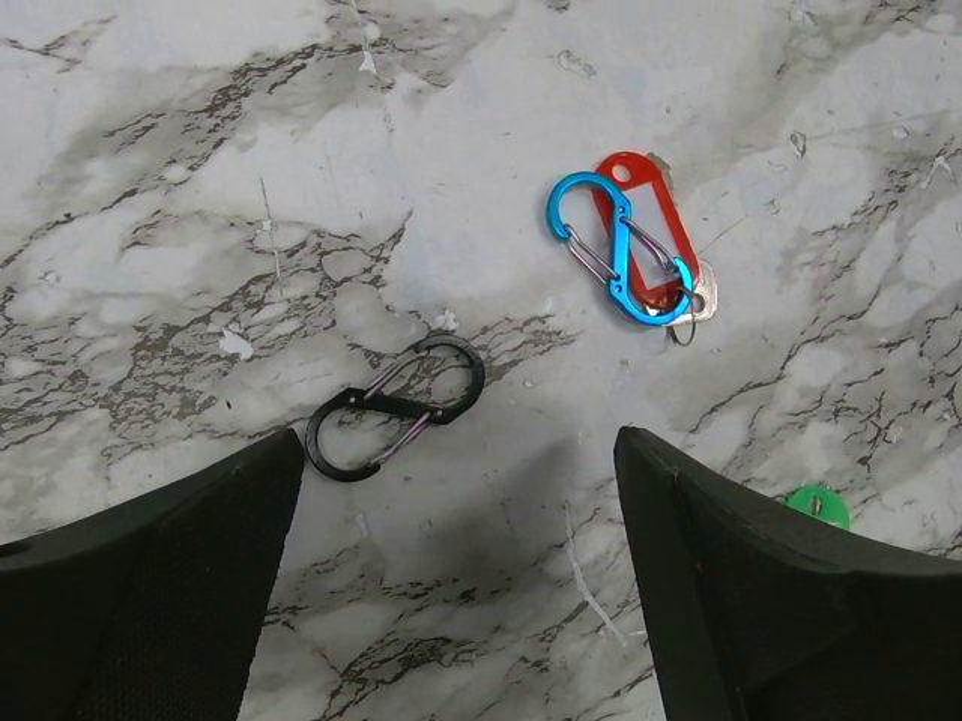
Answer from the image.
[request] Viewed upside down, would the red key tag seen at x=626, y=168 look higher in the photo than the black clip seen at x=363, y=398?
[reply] no
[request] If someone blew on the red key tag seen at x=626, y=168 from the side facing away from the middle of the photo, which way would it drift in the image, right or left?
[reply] left
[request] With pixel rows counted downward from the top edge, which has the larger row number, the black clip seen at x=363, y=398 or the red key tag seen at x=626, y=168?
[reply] the black clip
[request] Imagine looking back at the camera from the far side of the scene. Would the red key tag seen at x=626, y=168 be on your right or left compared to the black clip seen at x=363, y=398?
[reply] left
